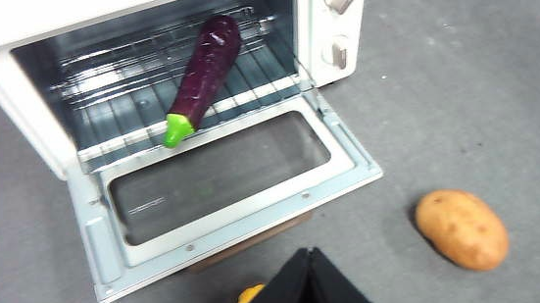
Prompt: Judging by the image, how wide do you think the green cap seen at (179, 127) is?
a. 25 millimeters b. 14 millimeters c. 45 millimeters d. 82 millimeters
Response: a.

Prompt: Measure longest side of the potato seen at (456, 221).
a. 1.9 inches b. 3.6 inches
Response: b.

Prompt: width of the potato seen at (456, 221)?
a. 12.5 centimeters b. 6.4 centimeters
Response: b.

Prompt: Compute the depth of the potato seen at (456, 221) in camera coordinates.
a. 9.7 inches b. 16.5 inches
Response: b.

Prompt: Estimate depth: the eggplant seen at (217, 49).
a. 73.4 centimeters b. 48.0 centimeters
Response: b.

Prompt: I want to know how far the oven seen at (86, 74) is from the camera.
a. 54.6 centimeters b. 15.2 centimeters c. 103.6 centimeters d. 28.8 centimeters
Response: a.

